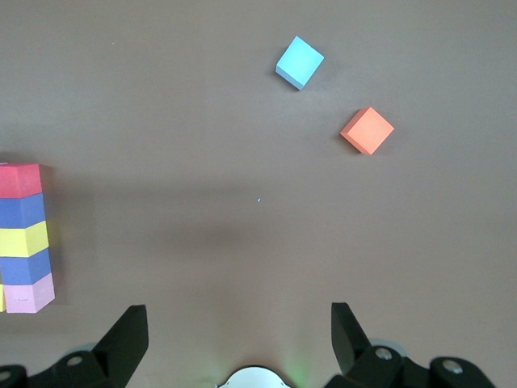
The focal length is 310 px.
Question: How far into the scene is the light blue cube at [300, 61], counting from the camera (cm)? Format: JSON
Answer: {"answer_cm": 53.8}

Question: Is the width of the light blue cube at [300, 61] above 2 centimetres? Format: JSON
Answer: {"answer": true}

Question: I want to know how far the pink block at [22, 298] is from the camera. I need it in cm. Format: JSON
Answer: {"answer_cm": 61.8}

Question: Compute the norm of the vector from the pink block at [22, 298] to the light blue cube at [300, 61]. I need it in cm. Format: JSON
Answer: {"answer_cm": 70.5}

